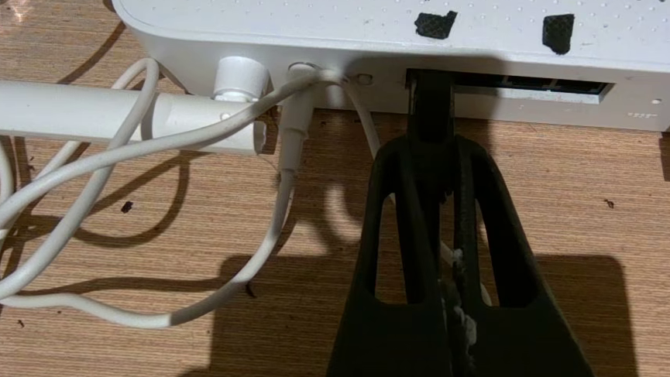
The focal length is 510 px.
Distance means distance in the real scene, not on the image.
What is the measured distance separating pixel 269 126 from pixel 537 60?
0.265ft

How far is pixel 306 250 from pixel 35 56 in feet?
0.382

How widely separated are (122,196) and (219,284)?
4.2 centimetres

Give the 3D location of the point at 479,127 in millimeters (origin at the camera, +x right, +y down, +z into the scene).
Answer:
(46, -20, 156)

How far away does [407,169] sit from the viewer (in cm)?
11.2

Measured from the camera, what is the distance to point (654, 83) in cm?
12.3

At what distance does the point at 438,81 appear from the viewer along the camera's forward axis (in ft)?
0.391

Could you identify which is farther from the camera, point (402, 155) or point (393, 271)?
point (393, 271)

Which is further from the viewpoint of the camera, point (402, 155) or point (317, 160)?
point (317, 160)

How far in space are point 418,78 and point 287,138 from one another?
3.8 cm

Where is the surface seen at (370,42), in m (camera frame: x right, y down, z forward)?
(0.009, -0.038, 0.127)

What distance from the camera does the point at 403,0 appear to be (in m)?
0.130

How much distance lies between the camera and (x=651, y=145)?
149mm

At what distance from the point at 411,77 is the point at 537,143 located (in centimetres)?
5.0

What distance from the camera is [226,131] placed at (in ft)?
0.415

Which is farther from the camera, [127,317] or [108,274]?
[108,274]

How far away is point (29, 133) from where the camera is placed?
14.5 cm

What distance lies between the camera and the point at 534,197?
5.85 inches

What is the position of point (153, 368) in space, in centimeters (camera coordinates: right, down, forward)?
(-4.8, 4.8, 13.9)

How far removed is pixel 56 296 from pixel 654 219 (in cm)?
17.0

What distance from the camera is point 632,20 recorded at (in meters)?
0.121
